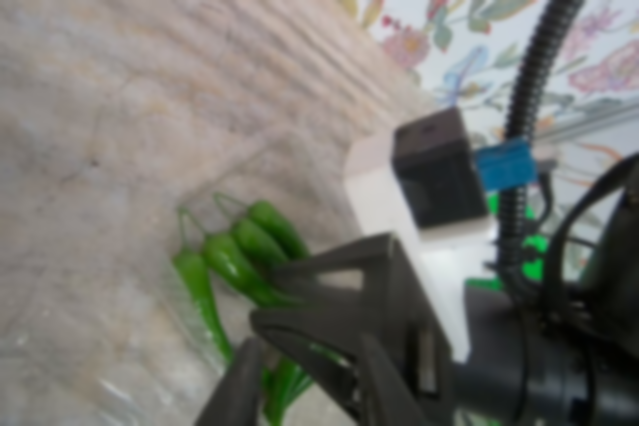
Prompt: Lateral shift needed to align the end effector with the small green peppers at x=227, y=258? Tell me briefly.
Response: About 1.8 inches to the left, I think.

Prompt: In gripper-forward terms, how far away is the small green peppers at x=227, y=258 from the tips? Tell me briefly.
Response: Around 2.9 inches to go.

